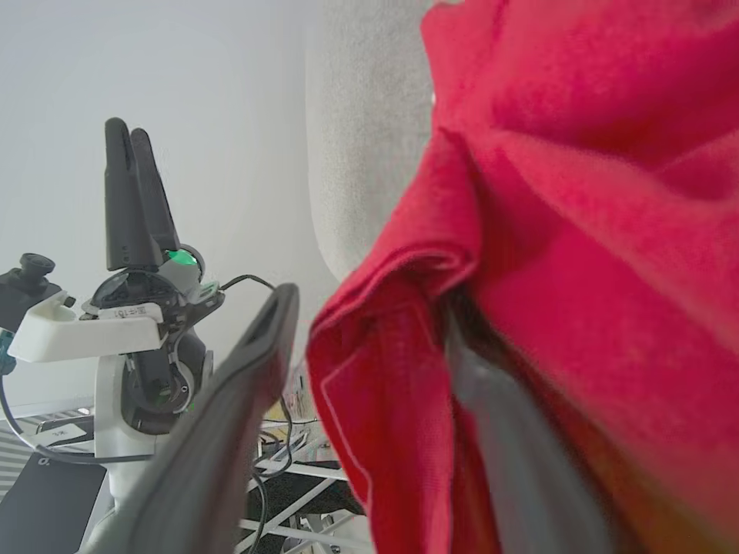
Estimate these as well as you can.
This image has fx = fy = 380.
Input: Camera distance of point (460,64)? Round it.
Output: around 12 cm
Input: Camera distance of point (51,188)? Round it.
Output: around 55 cm
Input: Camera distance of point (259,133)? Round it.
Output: around 63 cm
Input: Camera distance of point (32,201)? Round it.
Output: around 54 cm
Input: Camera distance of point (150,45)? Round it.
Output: around 55 cm
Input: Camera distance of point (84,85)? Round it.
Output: around 53 cm
